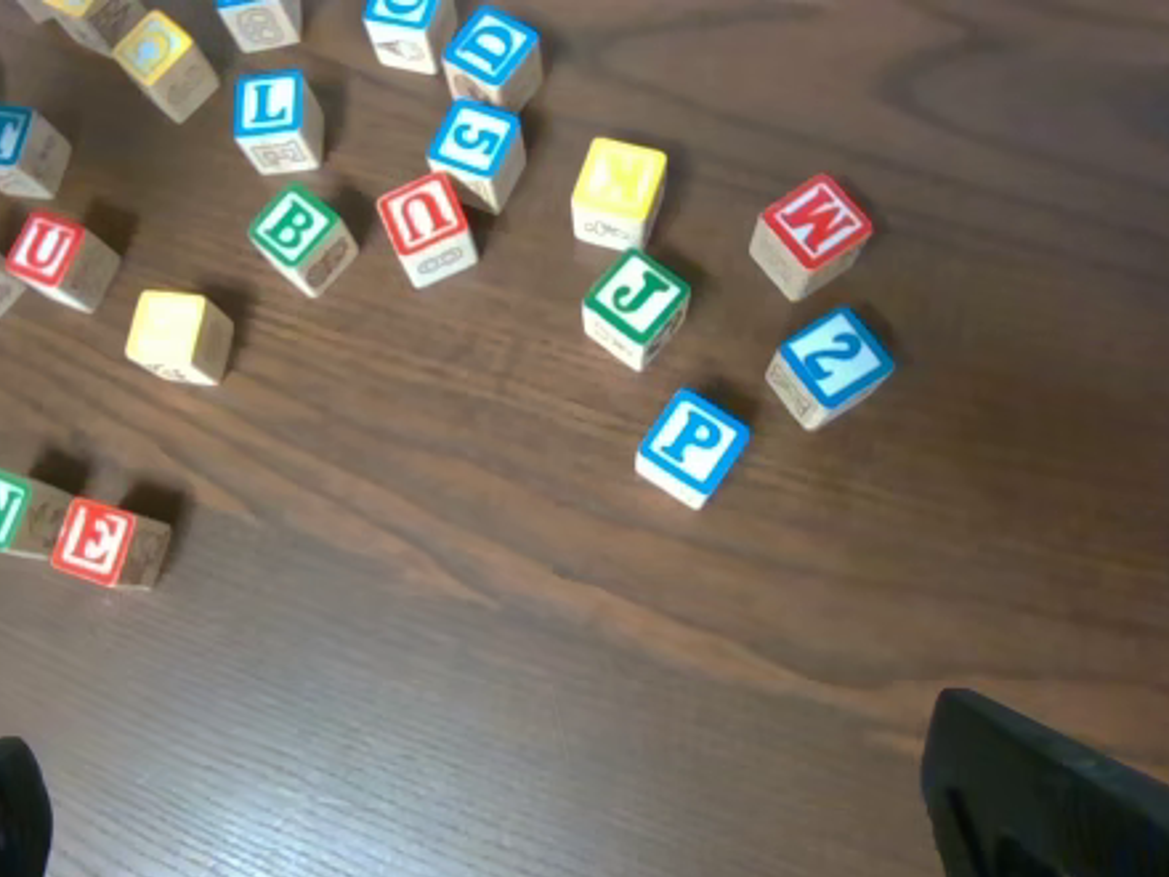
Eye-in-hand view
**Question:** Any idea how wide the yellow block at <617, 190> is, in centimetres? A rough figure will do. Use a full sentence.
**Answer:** Edge to edge, the yellow block at <617, 190> spans 3 centimetres.

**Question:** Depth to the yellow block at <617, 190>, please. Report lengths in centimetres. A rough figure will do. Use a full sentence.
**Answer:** In camera coordinates, the yellow block at <617, 190> has a depth of 33 centimetres.

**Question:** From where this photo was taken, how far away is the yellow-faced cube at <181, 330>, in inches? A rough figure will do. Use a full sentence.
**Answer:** The yellow-faced cube at <181, 330> lies at roughly 14 inches from the camera.

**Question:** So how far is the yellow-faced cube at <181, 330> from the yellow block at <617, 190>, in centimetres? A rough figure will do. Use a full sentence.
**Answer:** The distance separating the yellow-faced cube at <181, 330> and the yellow block at <617, 190> is roughly 18 centimetres.

